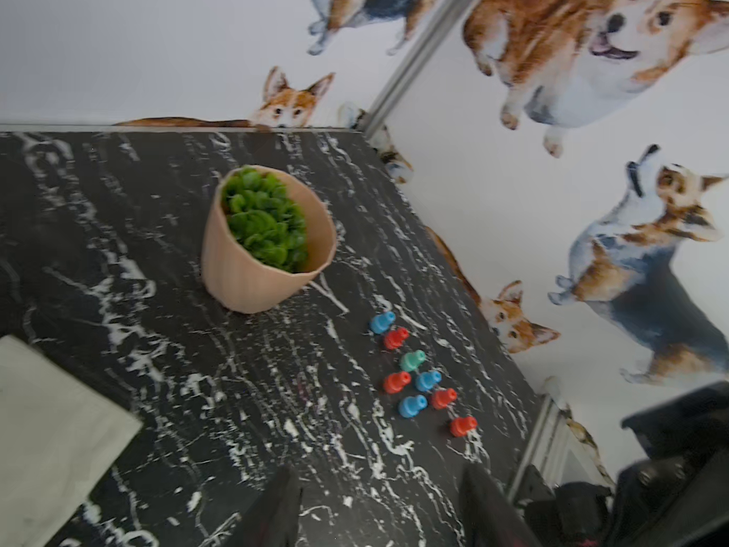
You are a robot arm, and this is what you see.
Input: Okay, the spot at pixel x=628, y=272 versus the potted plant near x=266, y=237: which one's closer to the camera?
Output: potted plant near x=266, y=237
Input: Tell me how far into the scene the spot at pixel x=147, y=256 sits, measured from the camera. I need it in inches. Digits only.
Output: 16.6
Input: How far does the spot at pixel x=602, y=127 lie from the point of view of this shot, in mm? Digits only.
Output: 601
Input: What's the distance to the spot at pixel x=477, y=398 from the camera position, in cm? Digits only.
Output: 63.2
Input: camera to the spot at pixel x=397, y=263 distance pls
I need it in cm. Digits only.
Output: 68.6
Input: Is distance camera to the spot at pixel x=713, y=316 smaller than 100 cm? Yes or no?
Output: yes
